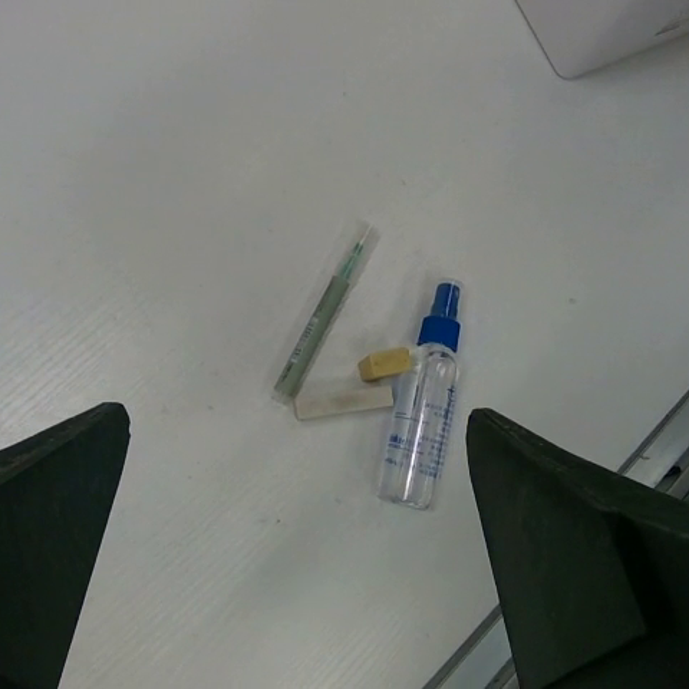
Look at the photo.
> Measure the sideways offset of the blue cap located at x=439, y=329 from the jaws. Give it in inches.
3 to the right
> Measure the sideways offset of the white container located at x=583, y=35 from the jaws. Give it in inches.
7 to the right
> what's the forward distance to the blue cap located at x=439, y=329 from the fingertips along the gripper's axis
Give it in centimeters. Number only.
13
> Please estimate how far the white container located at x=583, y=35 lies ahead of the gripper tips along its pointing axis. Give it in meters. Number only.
0.29
